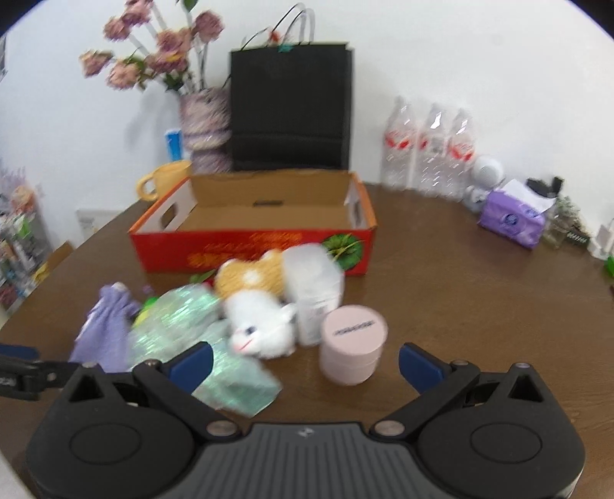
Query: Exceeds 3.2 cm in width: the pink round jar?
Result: Yep
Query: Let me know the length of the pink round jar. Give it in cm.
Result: I make the pink round jar about 7.6 cm.
